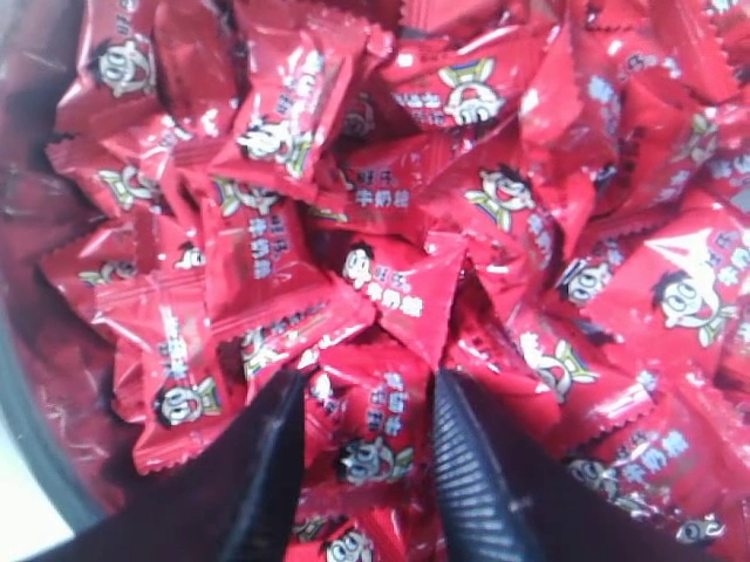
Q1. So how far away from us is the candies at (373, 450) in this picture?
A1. 12.1 centimeters

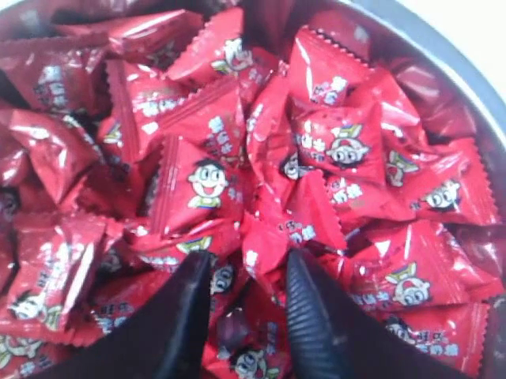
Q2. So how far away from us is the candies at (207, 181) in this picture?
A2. 12.0 centimeters

